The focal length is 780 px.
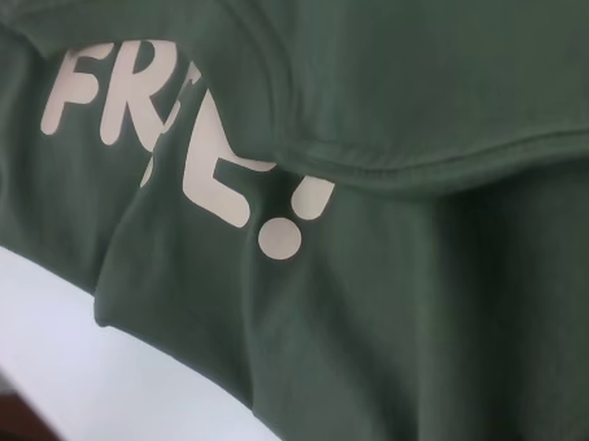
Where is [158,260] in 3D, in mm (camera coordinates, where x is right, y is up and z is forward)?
(-49, -14, 284)

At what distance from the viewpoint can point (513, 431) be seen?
8.11 inches

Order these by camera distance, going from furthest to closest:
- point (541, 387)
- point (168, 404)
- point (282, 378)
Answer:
point (168, 404) → point (282, 378) → point (541, 387)

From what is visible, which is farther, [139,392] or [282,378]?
[139,392]

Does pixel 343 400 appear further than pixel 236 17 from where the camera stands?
No

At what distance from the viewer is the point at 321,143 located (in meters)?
0.248

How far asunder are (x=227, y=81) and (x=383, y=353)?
0.111 m

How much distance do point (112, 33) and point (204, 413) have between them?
0.521 feet

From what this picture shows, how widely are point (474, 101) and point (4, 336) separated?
9.81 inches

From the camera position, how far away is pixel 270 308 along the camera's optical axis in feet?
0.823

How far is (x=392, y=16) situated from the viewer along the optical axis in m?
0.238

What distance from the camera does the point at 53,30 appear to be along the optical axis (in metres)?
0.348

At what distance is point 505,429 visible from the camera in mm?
206

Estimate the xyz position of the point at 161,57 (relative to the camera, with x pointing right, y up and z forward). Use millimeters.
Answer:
(-52, 64, 304)

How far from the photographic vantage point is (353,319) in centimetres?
23.5

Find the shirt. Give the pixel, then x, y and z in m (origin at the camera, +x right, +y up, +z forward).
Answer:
[474, 60], at (0.051, 0.045, 0.223)

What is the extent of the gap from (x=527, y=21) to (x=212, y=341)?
14.4cm

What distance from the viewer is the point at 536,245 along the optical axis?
20.8 centimetres
